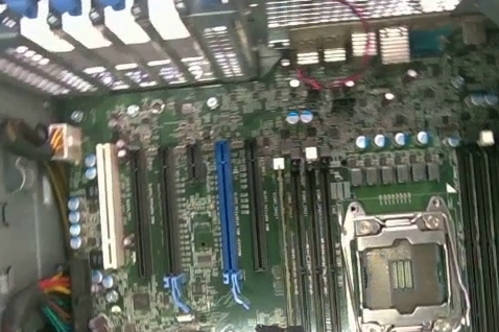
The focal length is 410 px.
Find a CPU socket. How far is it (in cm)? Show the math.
Pixel: (406, 289)
Endpoints: (349, 281), (459, 267)
Size in pixels = √((459 - 349)² + (281 - 267)²) = 111 px
Real size ≈ 7.4 cm
Distance = focal length · real size / size in pixels = 410 · 7.4 / 111 = 27.3 cm
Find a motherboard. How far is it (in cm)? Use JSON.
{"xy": [356, 213], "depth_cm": 28.2}
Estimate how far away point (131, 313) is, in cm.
29.3
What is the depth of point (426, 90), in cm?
28.3
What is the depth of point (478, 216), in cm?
27.7
